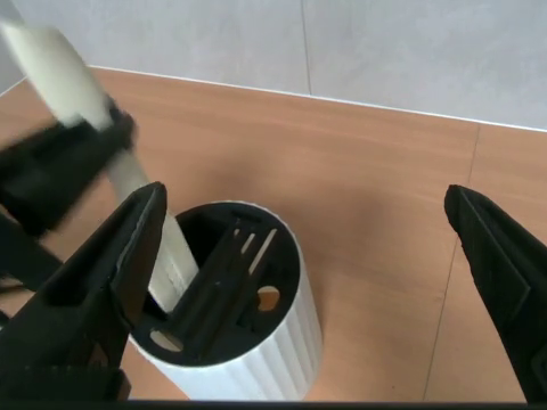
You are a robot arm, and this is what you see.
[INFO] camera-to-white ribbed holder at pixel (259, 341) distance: 10.4 in
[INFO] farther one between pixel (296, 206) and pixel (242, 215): Pixel (296, 206)
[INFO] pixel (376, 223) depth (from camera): 21.7 in
